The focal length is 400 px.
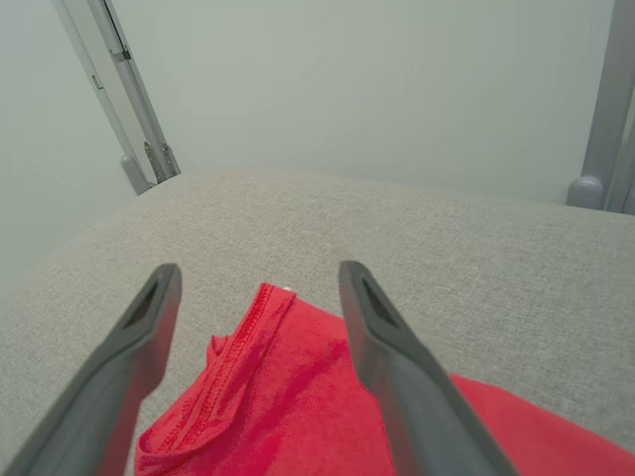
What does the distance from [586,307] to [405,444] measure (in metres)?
0.27

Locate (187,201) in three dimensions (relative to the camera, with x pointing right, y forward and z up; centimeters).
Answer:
(-17.9, 53.3, 5.1)

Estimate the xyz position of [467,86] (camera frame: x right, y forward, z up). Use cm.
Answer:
(21.3, 61.9, 21.8)

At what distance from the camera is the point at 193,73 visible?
881 mm

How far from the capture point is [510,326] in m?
0.28

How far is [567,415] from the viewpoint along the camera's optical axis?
22.6 cm

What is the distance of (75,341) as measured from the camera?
1.048ft

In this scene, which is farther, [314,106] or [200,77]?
[200,77]

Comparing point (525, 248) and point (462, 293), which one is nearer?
point (462, 293)

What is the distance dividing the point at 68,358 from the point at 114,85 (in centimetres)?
86.9

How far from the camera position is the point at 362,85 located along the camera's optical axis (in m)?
0.69

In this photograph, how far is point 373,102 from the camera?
0.70 meters

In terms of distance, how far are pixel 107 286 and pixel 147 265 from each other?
46mm

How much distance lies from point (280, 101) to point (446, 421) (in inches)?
31.42

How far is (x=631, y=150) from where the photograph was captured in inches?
22.09

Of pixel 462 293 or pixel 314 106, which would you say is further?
pixel 314 106

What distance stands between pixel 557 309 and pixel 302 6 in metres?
0.61

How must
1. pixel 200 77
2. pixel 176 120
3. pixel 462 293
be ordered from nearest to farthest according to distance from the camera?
pixel 462 293 < pixel 200 77 < pixel 176 120

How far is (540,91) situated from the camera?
22.75 inches

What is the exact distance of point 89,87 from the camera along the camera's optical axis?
0.88m

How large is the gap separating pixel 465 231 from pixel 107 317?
0.33m

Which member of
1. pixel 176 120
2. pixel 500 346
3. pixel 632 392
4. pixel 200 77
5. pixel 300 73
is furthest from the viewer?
pixel 176 120

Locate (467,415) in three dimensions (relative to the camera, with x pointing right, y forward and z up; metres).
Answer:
(0.024, 0.070, -0.029)
